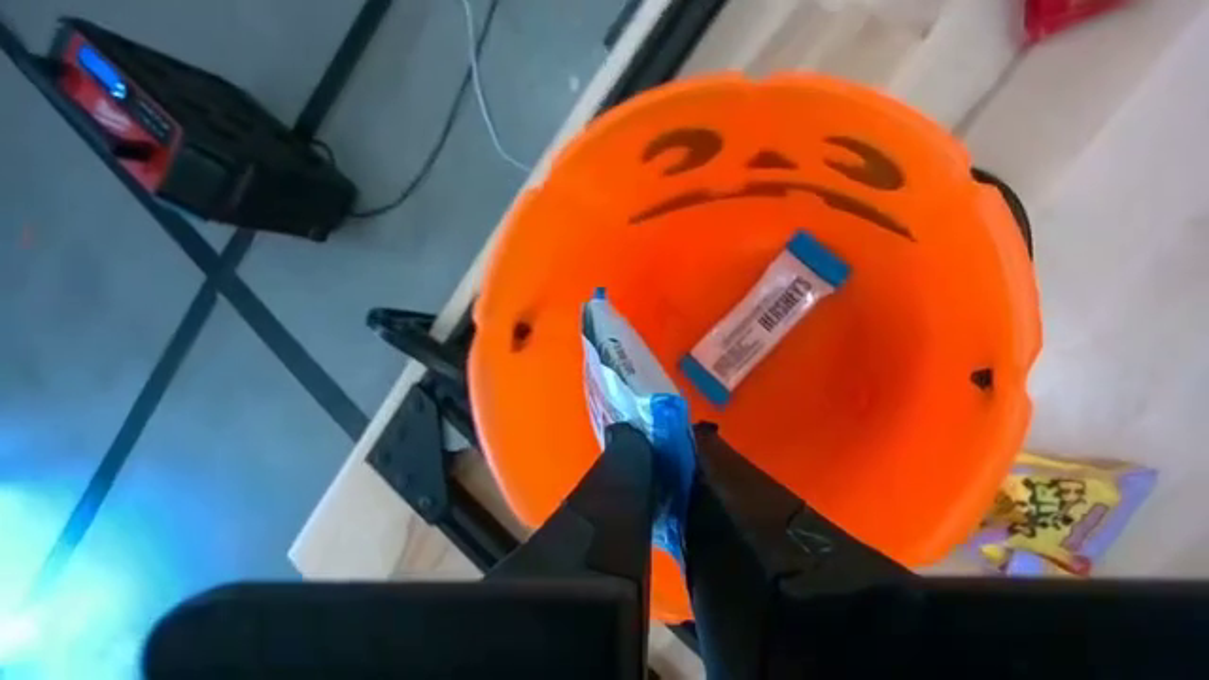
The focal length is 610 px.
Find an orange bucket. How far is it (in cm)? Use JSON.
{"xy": [907, 359], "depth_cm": 26.8}
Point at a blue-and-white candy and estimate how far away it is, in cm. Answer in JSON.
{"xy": [624, 386], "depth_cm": 10.8}
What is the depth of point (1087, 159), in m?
0.271
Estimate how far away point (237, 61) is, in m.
1.585
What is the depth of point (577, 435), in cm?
25.3
